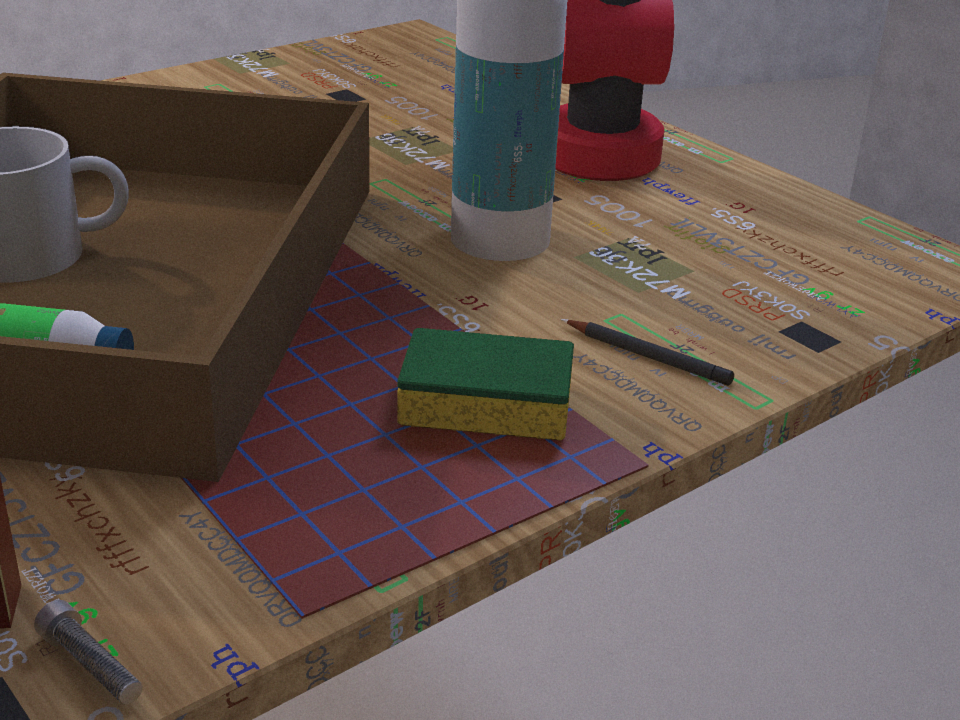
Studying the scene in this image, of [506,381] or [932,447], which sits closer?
[506,381]

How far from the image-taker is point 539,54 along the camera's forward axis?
0.87m

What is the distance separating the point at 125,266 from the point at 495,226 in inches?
10.45

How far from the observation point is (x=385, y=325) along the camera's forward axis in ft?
2.81

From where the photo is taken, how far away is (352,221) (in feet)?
3.24

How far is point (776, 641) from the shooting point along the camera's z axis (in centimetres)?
175.6

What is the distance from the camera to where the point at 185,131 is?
102.9 centimetres

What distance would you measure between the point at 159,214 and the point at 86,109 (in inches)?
4.87

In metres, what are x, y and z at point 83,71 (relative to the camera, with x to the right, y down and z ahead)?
(-0.975, -0.709, 3.153)

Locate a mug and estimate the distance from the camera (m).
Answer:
[45, 203], 0.868 m

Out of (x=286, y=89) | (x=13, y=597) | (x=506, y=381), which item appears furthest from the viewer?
(x=286, y=89)

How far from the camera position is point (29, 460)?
0.71 metres

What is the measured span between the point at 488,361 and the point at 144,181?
41.5 cm

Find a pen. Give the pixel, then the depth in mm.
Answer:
(654,351), 828 mm

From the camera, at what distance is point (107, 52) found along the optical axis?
314.8 centimetres

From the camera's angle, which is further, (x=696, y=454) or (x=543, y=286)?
(x=543, y=286)

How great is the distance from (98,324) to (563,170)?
0.46 m

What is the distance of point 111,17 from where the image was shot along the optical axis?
3109mm

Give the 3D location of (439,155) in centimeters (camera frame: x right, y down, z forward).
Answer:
(-3.5, -17.8, 111.7)
